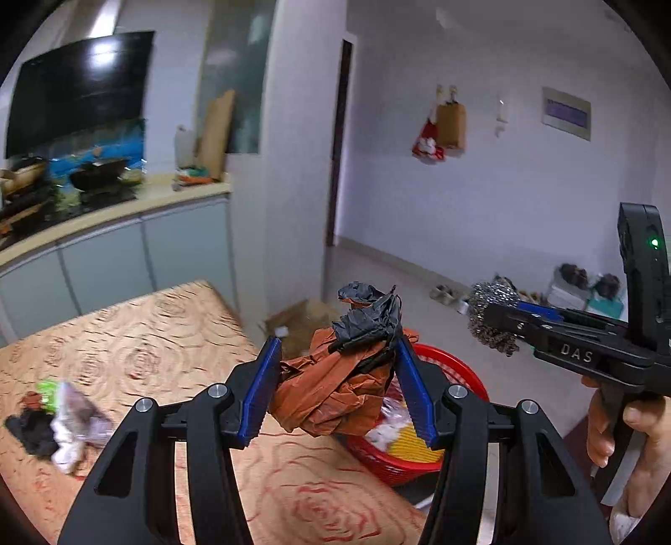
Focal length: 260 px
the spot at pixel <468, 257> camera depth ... 68.3 inches.
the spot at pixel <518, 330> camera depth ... 5.6 inches.
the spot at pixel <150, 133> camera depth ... 37.4 inches.
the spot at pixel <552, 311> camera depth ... 6.2 inches.
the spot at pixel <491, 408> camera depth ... 2.7 inches.
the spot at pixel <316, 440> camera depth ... 8.8 inches.
